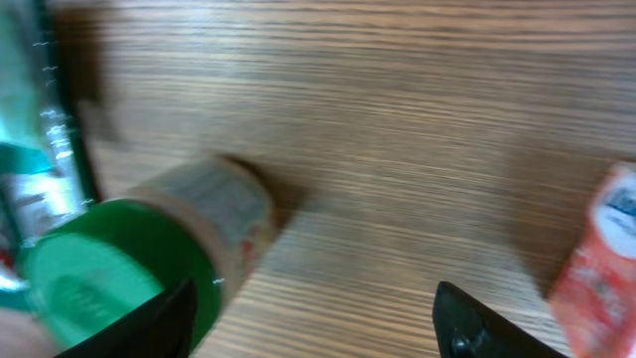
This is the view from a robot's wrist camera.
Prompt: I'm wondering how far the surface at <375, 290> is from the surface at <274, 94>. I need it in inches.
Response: It comes to 4.5 in.

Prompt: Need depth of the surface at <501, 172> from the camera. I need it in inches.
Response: That's 5.4 in.

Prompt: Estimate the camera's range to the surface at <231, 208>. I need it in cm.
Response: 13.3 cm or so.

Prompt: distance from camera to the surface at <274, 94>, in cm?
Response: The camera is 15.1 cm from the surface at <274, 94>.

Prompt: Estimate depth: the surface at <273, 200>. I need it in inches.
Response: It's 6.8 in away.

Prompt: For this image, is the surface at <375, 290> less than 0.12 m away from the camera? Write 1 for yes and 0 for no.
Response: 0

